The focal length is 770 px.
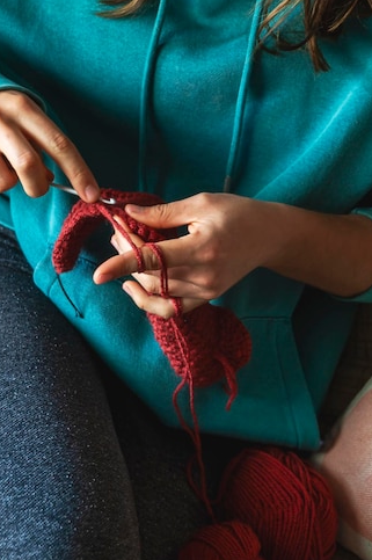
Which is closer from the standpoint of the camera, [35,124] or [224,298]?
[35,124]

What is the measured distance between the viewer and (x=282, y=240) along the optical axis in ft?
2.58

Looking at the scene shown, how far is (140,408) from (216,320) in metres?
0.21

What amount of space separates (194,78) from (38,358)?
0.35 meters

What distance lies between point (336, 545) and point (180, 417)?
0.90ft

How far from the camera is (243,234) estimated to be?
728mm

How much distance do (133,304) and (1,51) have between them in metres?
0.33

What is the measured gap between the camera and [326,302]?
1011mm

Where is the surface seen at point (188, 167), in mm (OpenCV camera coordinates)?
(3, -134, 906)

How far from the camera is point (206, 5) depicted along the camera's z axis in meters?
0.84

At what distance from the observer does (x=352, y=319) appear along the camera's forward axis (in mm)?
1044

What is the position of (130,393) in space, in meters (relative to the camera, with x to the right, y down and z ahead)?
(-0.07, 0.14, 0.96)

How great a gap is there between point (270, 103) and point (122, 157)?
0.19m

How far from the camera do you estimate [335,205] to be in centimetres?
90

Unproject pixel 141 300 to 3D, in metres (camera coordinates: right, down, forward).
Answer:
(-0.04, 0.02, 0.71)

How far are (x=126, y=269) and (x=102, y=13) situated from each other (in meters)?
0.34

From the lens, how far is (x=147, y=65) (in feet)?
2.76

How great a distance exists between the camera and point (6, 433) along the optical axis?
0.75 metres

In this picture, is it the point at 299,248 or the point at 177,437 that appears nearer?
the point at 299,248

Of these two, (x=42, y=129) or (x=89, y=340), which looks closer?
(x=42, y=129)

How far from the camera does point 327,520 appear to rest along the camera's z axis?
910 mm
